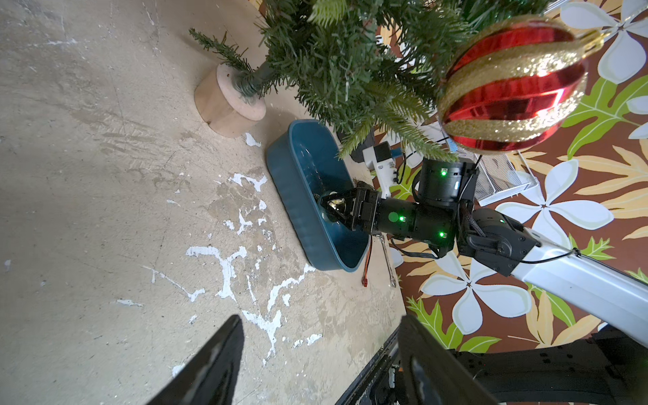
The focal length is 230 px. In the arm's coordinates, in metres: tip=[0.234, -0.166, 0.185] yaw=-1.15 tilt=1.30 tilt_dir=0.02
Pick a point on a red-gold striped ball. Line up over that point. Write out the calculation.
Red-gold striped ball: pixel (511, 83)
Spot straight below the gripper: (141, 350)
Gap right in the image ≈ 0.025 m
Gap up in the image ≈ 0.104 m
Image right, in the arm's axes = (cos(yaw), sin(yaw)) = (cos(-1.15), sin(-1.15)) = (0.408, -0.913)
Image up, in the arm's axes = (-sin(yaw), cos(yaw)) = (0.913, 0.408)
Move = gap right * image right + gap up * image up = 0.025 * (0.408, -0.913) + 0.104 * (0.913, 0.408) = (0.105, 0.020) m
Target = tip + move = (0.234, -0.166) + (0.105, 0.020) = (0.339, -0.146) m
Distance to move = sqrt(0.105^2 + 0.020^2) = 0.107 m
Lined up already (within 0.02 m)? 0.107 >= 0.02, so no
